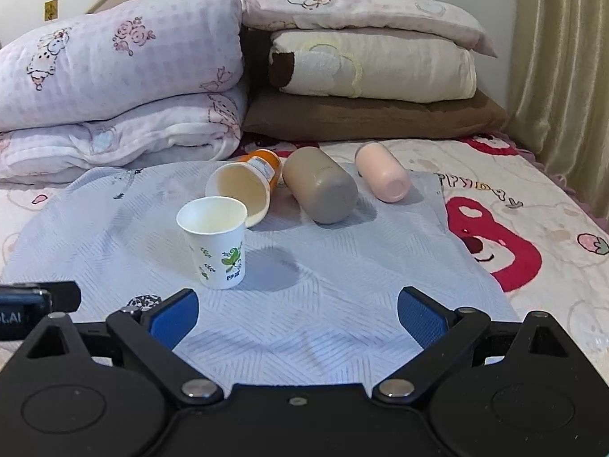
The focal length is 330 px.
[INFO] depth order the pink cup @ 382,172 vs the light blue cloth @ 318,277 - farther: The pink cup
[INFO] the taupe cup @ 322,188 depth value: 40.6 cm
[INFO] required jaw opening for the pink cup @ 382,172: 5.8 cm
